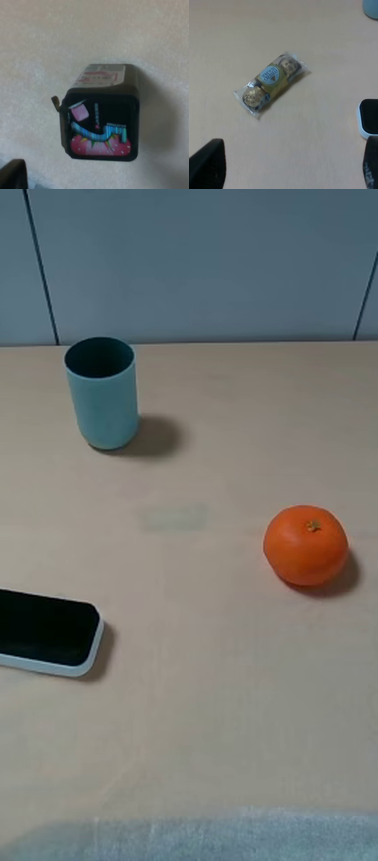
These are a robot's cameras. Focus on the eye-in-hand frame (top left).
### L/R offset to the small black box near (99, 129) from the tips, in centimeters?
left: 0.7 cm

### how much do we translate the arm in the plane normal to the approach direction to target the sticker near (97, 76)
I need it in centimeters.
left: 0.8 cm / up: 2.8 cm

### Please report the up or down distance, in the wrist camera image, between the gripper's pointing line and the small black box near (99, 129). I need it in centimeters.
up: 0.7 cm

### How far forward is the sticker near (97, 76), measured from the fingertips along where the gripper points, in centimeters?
6.9 cm

